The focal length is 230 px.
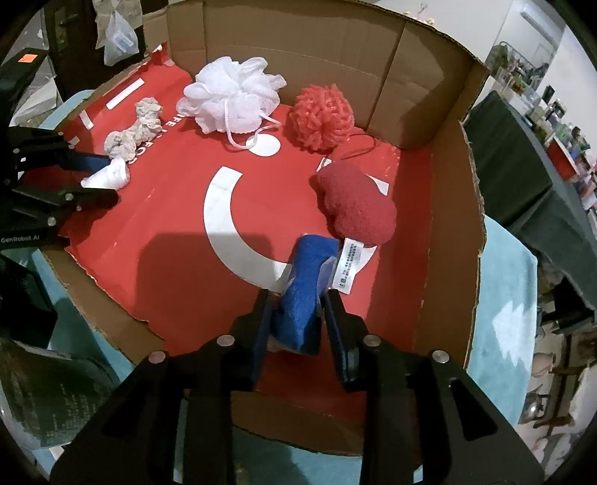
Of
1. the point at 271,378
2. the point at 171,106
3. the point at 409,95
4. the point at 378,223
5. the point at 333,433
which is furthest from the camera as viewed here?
the point at 171,106

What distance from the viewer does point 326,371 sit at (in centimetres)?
11.8

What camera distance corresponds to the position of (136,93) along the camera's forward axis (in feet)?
0.618

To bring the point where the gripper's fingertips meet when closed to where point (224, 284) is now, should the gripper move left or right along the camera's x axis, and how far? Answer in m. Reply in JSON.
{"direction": "left", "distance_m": 0.046}

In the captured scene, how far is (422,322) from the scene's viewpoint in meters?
0.104

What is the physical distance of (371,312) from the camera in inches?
5.44

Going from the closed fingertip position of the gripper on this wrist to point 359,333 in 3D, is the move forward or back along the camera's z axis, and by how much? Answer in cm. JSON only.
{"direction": "back", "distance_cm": 4.6}

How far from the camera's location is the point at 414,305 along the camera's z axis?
0.119 m

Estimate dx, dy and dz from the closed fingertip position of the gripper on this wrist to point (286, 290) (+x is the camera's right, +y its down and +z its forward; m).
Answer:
(-0.007, -0.007, -0.004)

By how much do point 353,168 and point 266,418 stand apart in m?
0.165

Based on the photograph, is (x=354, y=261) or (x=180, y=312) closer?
(x=180, y=312)

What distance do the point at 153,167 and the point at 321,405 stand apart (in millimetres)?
227

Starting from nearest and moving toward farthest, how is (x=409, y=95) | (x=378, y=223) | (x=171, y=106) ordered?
(x=378, y=223)
(x=409, y=95)
(x=171, y=106)

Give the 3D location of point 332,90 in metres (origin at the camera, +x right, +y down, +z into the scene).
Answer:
(0.030, -0.124, 0.164)

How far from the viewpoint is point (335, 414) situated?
104 millimetres

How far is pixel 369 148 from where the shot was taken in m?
0.213

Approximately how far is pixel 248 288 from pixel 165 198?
0.100 metres

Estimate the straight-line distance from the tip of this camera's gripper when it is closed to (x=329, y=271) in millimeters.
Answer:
27

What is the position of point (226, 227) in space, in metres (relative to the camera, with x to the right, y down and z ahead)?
(-0.049, -0.008, 0.155)

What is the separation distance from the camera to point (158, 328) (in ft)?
0.371

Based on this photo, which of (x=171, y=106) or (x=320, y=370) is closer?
(x=320, y=370)

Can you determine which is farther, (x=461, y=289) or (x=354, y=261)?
(x=354, y=261)

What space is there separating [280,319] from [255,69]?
204mm

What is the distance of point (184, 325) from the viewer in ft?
0.395

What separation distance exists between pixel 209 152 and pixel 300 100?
9.4 cm

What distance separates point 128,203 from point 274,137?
0.482ft

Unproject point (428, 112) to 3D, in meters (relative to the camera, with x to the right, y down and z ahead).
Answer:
(0.127, -0.121, 0.171)
